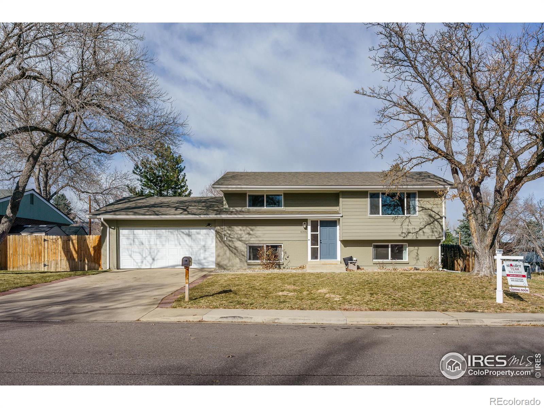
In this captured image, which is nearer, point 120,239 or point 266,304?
point 266,304

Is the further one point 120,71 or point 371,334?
point 120,71

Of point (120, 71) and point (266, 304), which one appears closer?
point (266, 304)

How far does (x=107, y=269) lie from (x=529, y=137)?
20.9 meters

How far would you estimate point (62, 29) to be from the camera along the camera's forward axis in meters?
16.5

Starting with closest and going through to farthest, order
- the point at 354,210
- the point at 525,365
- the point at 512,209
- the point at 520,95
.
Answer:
the point at 525,365
the point at 520,95
the point at 354,210
the point at 512,209

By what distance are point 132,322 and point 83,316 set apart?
5.16ft

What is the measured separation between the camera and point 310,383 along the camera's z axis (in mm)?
4676

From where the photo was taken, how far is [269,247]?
62.4 feet

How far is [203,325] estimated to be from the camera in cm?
815

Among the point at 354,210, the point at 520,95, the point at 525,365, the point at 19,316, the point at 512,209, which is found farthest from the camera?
the point at 512,209

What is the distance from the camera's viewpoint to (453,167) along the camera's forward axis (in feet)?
55.2

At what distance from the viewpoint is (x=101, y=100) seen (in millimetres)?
16734

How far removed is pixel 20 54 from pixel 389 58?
57.5ft

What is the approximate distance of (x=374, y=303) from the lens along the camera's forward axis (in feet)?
33.9

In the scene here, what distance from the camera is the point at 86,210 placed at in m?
41.8

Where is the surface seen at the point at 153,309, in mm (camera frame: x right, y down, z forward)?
(-3257, 2894, 9680)

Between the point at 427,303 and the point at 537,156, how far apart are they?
302 inches

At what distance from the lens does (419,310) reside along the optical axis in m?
9.57

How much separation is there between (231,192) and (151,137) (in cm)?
496

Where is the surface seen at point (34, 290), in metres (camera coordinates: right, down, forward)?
(-8.60, 3.13, 12.77)

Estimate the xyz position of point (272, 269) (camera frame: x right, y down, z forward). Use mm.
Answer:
(44, 3377, 18312)

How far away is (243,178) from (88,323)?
12982mm
